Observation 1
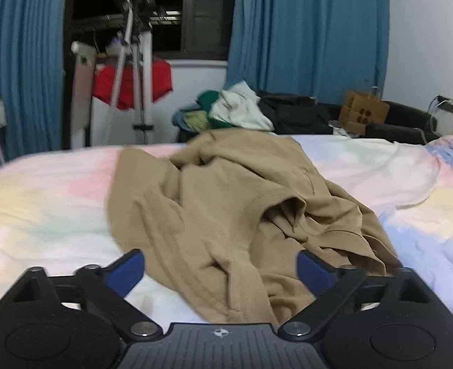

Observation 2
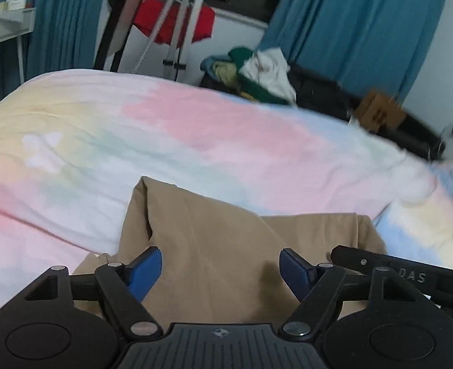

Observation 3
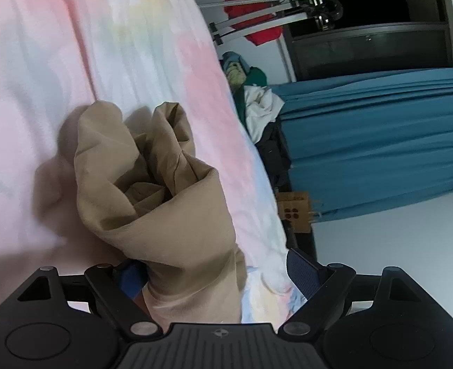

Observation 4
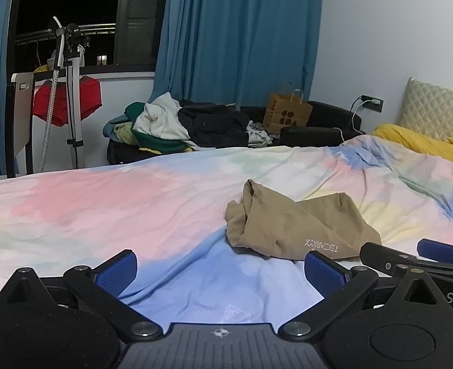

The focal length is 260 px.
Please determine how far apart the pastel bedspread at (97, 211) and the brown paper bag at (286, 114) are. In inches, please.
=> About 65.4 inches
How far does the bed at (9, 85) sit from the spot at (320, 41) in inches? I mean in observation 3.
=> About 78.2 inches
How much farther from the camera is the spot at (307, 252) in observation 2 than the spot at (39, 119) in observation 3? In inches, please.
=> 3.4 inches
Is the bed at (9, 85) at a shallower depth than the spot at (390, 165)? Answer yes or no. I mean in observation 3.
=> Yes
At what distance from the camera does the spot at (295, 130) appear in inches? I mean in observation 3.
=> About 73.6 inches
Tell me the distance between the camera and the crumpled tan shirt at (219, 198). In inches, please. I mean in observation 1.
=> About 11.6 inches
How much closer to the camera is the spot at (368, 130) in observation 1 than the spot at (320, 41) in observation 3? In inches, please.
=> 18.1 inches
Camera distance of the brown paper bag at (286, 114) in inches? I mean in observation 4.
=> About 74.1 inches
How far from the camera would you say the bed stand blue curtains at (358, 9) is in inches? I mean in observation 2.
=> About 54.2 inches
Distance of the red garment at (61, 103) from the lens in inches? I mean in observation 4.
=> About 45.2 inches
